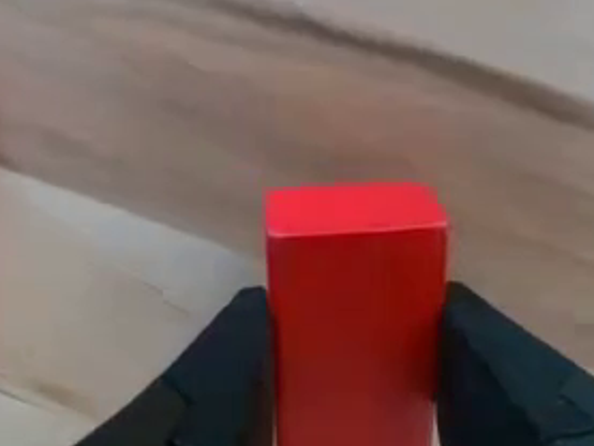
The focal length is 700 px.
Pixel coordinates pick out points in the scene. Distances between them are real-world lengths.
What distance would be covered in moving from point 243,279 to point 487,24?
0.201ft

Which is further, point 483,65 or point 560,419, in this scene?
point 483,65

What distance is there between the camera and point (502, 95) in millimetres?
110

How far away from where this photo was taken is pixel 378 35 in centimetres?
10.9

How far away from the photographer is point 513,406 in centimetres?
6.9

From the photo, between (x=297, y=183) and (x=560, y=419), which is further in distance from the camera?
(x=297, y=183)

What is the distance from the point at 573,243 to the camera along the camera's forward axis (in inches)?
4.67

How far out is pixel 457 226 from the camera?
0.12m

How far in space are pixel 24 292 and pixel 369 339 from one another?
76 millimetres

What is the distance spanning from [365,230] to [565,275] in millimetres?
48

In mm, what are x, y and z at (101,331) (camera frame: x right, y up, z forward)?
(-39, -22, 138)

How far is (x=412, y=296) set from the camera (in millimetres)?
95

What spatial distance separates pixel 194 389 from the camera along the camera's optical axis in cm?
7.3

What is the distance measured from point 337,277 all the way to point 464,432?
0.086ft

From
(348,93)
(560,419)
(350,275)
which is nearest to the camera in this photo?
(560,419)

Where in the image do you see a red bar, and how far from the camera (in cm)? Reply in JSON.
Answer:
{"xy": [357, 348], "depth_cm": 9.6}

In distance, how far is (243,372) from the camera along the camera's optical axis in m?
0.08

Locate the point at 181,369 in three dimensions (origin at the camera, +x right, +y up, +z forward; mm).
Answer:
(-13, -16, 78)
